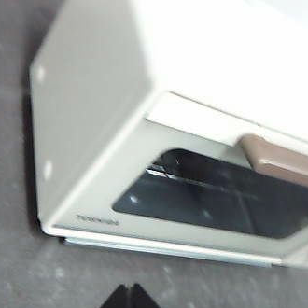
Q1. how to center the jaws on the oven seen at (198, 109)? left or right, up or down, how much
[mm] Number only. Count right and down as positive.
A1. [40, -29]

Q2. How far forward until the jaws are level with the oven seen at (198, 109) in mm? Number only.
A2. 153

